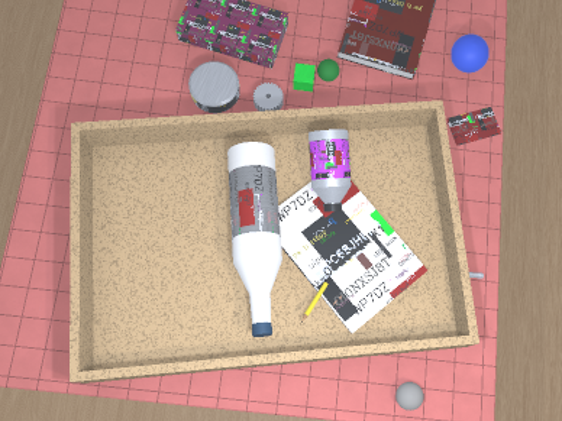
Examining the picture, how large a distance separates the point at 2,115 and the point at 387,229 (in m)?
1.359

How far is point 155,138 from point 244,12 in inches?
10.75

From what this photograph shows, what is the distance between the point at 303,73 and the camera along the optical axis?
1.133 metres

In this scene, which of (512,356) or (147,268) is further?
(512,356)

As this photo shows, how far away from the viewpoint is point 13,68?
2.008 m

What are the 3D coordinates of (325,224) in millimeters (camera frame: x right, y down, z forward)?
(73, 24, 1080)

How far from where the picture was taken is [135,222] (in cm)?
109.4

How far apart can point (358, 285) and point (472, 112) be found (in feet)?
1.247

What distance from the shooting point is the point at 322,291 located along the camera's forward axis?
103.6cm

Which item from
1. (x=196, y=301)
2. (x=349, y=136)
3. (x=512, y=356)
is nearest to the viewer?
(x=196, y=301)

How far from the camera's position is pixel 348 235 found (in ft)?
3.527

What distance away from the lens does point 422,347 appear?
0.963m

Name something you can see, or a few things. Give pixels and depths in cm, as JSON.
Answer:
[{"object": "bottle", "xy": [329, 167], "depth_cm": 103.4}, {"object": "ball", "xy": [470, 54], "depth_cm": 111.3}, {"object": "block", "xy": [303, 77], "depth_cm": 113.1}, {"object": "gear", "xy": [268, 97], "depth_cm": 115.1}]

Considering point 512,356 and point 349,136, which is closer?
point 349,136

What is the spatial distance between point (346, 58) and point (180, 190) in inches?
14.88

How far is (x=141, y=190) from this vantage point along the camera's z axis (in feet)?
3.640

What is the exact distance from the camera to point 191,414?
173.0 centimetres

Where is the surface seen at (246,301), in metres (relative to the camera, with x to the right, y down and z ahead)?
(-0.054, 0.146, 1.056)
